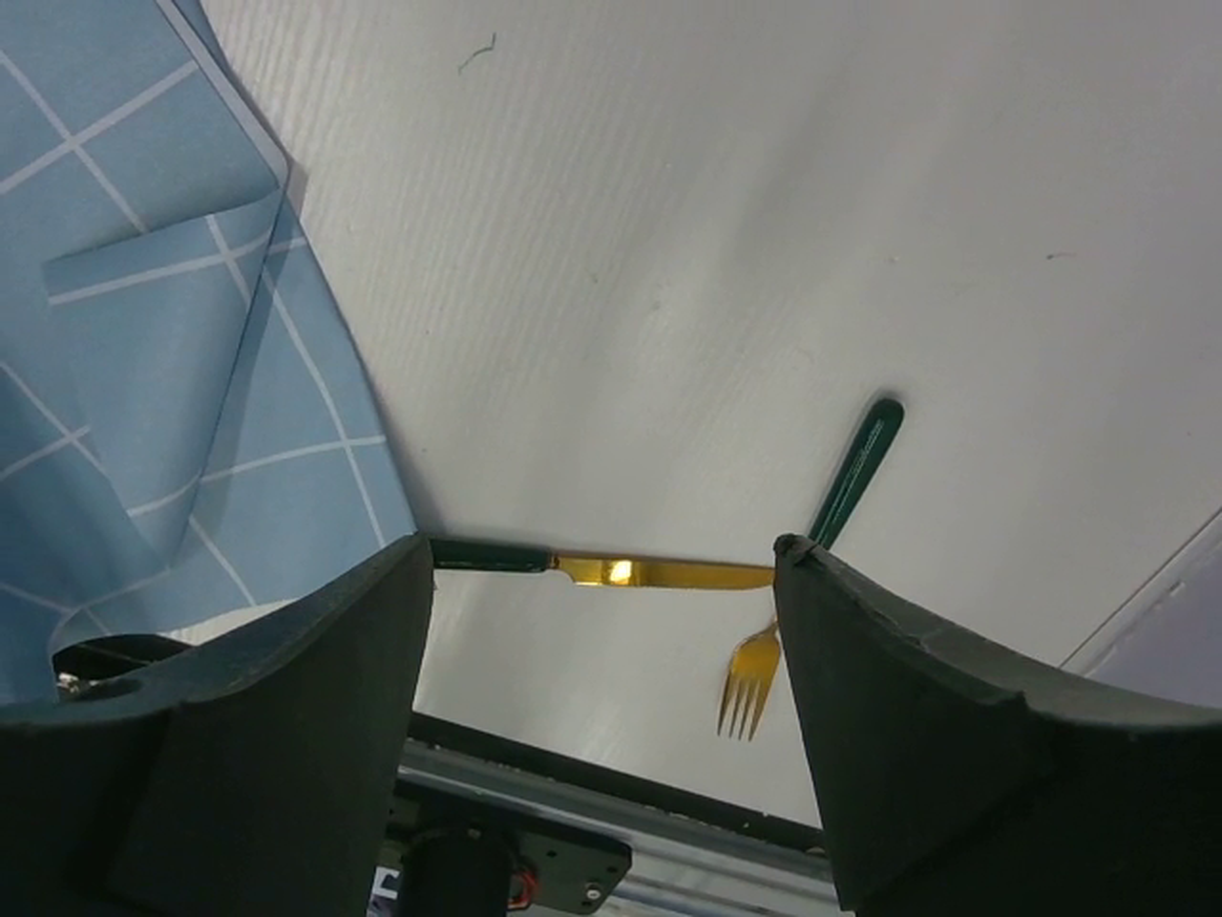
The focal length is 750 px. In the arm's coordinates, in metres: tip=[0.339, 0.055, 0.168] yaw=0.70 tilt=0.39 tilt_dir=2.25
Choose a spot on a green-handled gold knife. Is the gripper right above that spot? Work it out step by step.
Green-handled gold knife: pixel (451, 553)
Spot straight below the gripper: (600, 310)
Gap right in the image ≈ -0.068 m
Gap up in the image ≈ -0.112 m
Image right, in the arm's axes = (cos(yaw), sin(yaw)) = (cos(0.70), sin(0.70)) = (0.765, 0.644)
Image up, in the arm's axes = (-sin(yaw), cos(yaw)) = (-0.644, 0.765)
Move = gap right × image right + gap up × image up = -0.068 × (0.765, 0.644) + (-0.112) × (-0.644, 0.765) = (0.020, -0.129) m
New position = tip + move = (0.339, 0.055) + (0.020, -0.129) = (0.359, -0.074) m
Length of the move = √(0.020² + (-0.129)²) = 0.131 m
Lined up (within 0.02 m)? 0.131 ≥ 0.02, so no
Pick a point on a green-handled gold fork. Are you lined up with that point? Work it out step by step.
Green-handled gold fork: pixel (757, 658)
Spot straight below the gripper: (600, 310)
Gap right in the image ≈ 0.076 m
Gap up in the image ≈ -0.179 m
Image right, in the arm's axes = (cos(yaw), sin(yaw)) = (cos(0.70), sin(0.70)) = (0.765, 0.644)
Image up, in the arm's axes = (-sin(yaw), cos(yaw)) = (-0.644, 0.765)
Move = gap right × image right + gap up × image up = 0.076 × (0.765, 0.644) + (-0.179) × (-0.644, 0.765) = (0.173, -0.088) m
New position = tip + move = (0.339, 0.055) + (0.173, -0.088) = (0.512, -0.033) m
Length of the move = √(0.173² + (-0.088)²) = 0.194 m
Lined up (within 0.02 m)? 0.194 ≥ 0.02, so no
